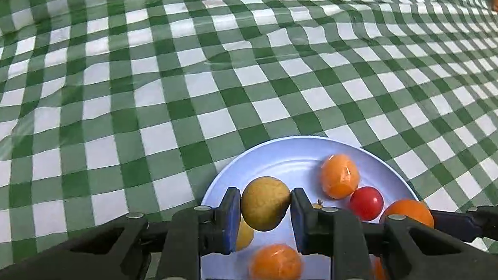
(1) Name the side of the red tomato near (367, 202) where the yellow fruit near (265, 200) is, right or left.
Solution: left
(2) If the red tomato near (367, 202) is nudged a bit to the right in the camera view, does the horizontal gap between it and the yellow fruit near (265, 200) shrink?
Solution: no
